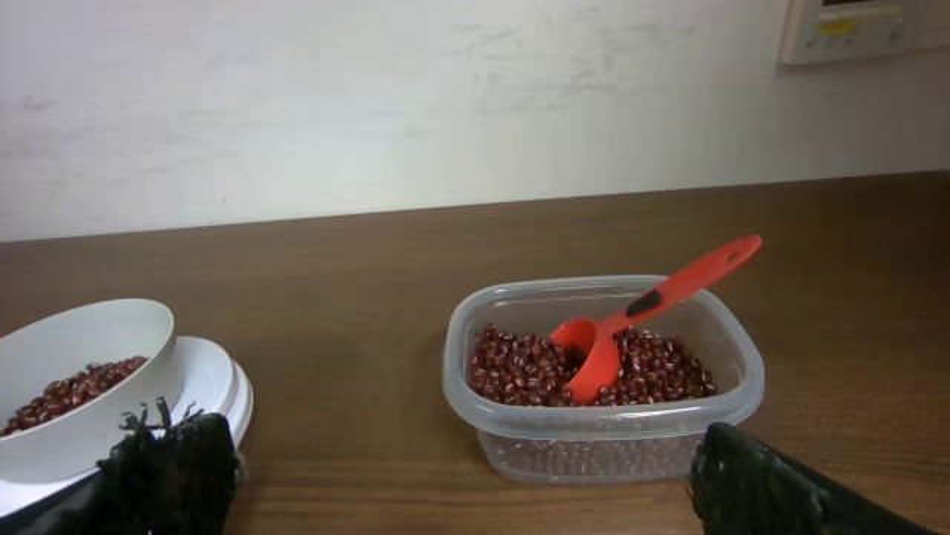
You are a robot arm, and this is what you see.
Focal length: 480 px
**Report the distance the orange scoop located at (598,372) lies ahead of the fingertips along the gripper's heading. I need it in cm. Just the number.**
15

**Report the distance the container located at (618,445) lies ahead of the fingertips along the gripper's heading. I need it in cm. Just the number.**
11

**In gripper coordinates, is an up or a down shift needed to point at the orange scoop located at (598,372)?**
down

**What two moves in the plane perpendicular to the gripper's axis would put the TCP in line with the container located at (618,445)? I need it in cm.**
right 7, down 11

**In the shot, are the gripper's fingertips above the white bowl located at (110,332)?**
No.

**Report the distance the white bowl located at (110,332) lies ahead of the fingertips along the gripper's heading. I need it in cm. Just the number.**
20

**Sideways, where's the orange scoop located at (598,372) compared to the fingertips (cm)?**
right 7

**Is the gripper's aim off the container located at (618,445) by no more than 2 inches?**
No.

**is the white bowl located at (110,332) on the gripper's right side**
No.

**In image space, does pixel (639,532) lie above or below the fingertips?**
Below.

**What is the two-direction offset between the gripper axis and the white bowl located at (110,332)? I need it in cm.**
left 25, down 10

